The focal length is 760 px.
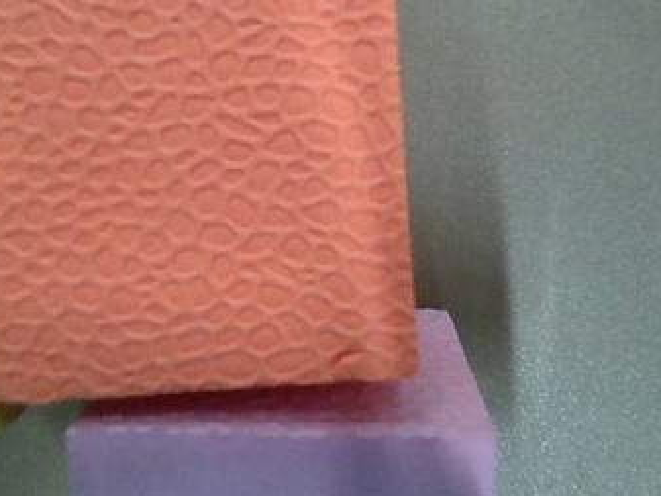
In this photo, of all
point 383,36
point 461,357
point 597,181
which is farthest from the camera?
point 597,181

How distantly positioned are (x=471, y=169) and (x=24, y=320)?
94 mm

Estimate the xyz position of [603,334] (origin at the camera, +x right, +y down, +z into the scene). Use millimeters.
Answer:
(59, 19, 165)

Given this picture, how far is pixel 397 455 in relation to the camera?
0.340 feet

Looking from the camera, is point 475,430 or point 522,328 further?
point 522,328

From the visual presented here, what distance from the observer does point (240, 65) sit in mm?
97

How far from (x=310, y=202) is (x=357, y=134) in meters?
0.011

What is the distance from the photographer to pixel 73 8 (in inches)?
3.86

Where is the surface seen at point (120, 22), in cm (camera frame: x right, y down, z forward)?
(-2.7, -2.9, 9.7)

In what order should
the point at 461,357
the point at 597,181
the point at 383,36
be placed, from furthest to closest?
the point at 597,181 → the point at 461,357 → the point at 383,36

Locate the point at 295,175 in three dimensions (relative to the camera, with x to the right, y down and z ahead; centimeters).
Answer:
(-0.5, -1.0, 9.9)

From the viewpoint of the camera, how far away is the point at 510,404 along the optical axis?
168 millimetres

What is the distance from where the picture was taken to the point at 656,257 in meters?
0.162

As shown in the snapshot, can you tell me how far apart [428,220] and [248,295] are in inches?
2.72

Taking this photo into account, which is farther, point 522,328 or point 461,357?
point 522,328

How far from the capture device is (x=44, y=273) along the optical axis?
0.343 feet

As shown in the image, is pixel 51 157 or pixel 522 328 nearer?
pixel 51 157

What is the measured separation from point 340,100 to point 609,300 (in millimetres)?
94

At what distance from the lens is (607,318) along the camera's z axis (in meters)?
0.164

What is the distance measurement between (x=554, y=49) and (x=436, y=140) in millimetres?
31

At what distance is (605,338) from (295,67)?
0.103m

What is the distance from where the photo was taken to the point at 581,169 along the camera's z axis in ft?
0.523

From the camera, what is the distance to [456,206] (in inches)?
6.36
